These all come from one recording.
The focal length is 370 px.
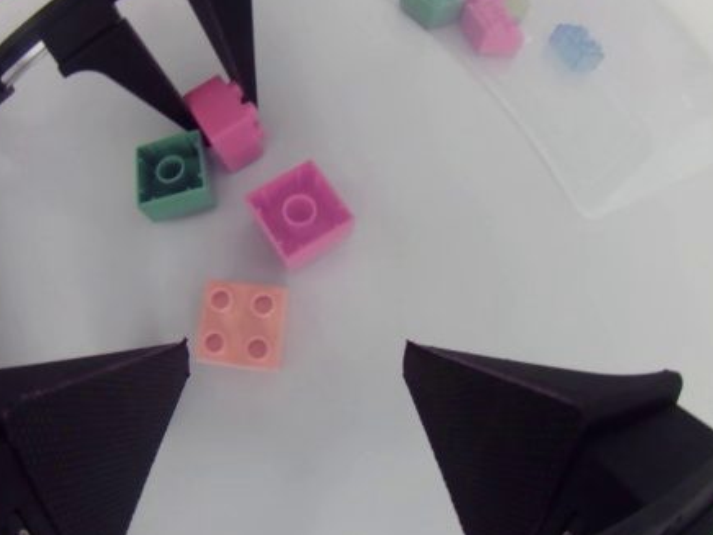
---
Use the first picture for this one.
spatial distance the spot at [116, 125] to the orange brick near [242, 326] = 14.1 centimetres
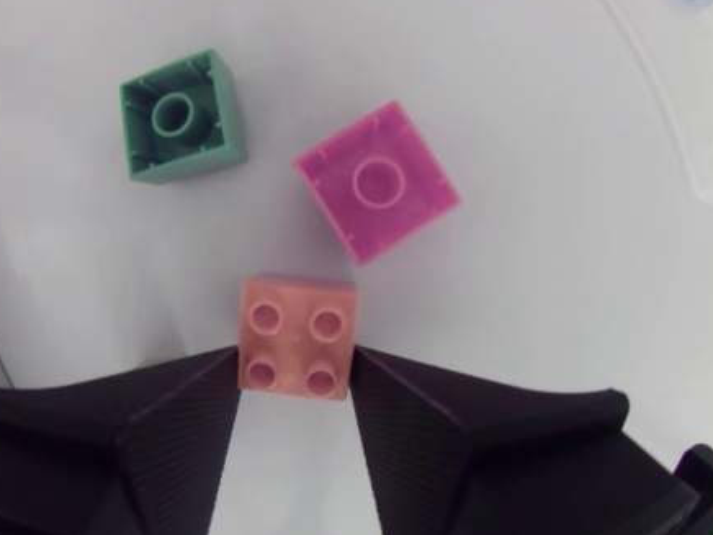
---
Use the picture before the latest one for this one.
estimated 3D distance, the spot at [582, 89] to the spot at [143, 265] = 30.0 centimetres
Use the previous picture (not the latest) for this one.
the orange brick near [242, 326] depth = 13.0 centimetres
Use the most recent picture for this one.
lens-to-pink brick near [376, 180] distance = 9.5 centimetres
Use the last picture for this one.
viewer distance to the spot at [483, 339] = 11.8 centimetres
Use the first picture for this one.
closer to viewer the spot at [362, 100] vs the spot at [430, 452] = the spot at [430, 452]
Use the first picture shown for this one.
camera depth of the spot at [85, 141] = 16.1 centimetres
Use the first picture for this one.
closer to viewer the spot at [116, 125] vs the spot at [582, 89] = the spot at [116, 125]
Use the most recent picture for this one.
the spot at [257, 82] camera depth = 10.7 centimetres
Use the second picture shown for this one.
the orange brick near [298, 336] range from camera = 11.9 centimetres
